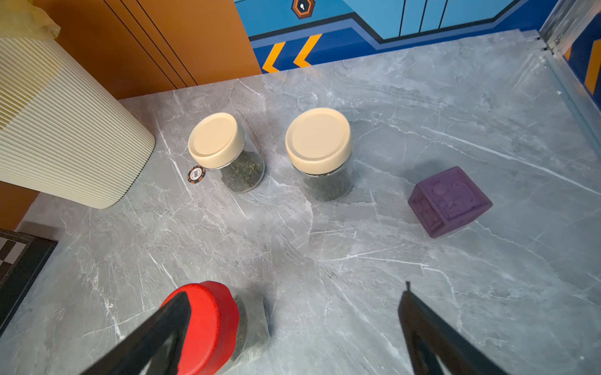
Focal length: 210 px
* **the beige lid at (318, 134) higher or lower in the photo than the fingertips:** higher
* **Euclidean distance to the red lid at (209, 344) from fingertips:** 119mm
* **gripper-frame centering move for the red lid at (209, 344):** left: 67mm and down: 92mm
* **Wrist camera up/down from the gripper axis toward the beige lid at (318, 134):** up
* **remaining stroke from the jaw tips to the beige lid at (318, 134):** 193mm
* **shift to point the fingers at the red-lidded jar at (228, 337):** left: 56mm and down: 102mm
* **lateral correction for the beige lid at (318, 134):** right
